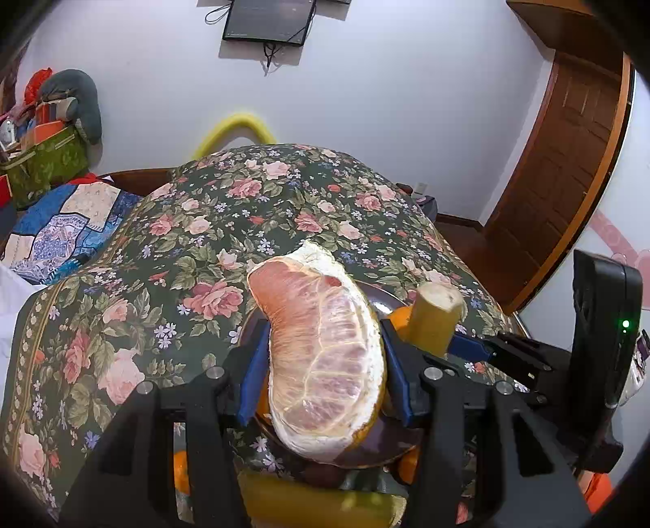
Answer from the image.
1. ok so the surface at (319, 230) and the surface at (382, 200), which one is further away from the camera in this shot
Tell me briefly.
The surface at (382, 200) is the more distant one.
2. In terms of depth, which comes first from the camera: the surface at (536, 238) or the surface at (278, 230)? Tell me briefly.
the surface at (278, 230)
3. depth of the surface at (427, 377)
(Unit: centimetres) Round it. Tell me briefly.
Roughly 7 centimeters from the viewpoint.
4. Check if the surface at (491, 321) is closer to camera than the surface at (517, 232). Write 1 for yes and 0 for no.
1
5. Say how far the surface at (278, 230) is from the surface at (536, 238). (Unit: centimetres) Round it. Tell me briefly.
About 205 centimeters.
